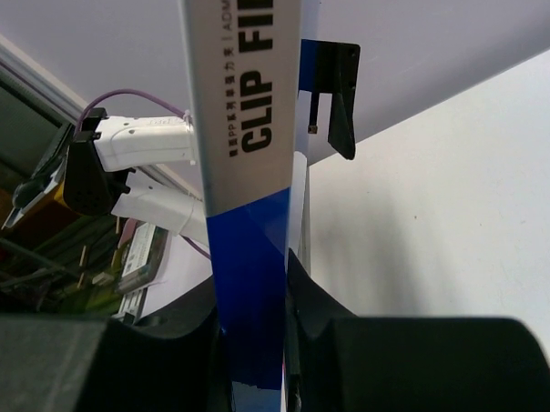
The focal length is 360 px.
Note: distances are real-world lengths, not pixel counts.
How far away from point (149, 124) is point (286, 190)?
44.1cm

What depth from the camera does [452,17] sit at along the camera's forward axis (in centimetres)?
64.6

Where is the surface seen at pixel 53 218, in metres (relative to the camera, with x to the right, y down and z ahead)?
(-2.323, 0.133, 3.738)

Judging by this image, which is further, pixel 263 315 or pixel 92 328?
pixel 263 315

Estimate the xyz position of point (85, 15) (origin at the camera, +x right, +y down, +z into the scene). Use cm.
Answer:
(-35.0, -35.1, 66.3)

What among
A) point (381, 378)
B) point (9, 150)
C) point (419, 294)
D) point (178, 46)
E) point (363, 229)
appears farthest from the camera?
point (9, 150)

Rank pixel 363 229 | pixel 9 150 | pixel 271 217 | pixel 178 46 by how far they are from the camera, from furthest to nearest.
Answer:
pixel 9 150 > pixel 178 46 > pixel 363 229 > pixel 271 217

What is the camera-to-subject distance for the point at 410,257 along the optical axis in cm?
55.7

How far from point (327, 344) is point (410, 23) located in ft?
2.47

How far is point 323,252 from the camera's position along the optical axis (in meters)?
0.68

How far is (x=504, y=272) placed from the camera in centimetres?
45.9

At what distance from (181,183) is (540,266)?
79.0cm

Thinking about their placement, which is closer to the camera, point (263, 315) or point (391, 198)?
point (263, 315)

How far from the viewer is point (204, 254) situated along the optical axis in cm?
86.5

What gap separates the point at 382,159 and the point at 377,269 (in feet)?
0.81

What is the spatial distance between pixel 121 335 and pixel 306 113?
15.16 inches

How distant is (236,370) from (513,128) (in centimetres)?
64.9

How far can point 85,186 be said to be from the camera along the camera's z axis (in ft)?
1.58

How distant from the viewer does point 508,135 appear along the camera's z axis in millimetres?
575

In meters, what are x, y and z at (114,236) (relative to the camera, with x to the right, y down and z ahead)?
(-1.328, 0.256, 2.952)

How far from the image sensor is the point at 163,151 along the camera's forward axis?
0.47 metres

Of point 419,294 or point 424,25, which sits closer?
point 419,294

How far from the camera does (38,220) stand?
369.2 centimetres
